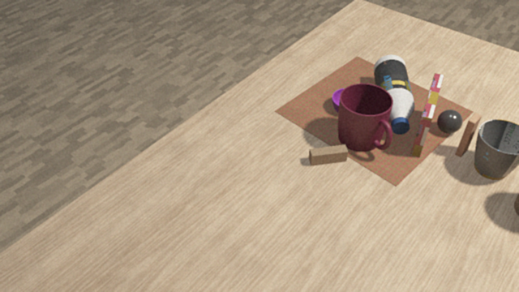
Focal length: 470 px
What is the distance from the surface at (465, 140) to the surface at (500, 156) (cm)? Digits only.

7.3

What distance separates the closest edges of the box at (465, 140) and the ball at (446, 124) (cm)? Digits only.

2.3

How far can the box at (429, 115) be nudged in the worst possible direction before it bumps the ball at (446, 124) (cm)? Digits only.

1.0

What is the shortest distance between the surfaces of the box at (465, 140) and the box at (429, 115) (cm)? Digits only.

5.3

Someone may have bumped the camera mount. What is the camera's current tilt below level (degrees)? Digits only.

44

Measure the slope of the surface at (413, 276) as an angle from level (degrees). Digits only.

0

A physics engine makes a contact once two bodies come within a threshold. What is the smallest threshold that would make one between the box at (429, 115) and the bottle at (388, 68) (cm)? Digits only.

1.3

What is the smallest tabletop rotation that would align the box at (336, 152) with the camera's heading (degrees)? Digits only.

81

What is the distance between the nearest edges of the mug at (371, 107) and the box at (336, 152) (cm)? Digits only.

1.3

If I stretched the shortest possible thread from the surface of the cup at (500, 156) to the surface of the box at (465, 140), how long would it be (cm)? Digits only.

0.7

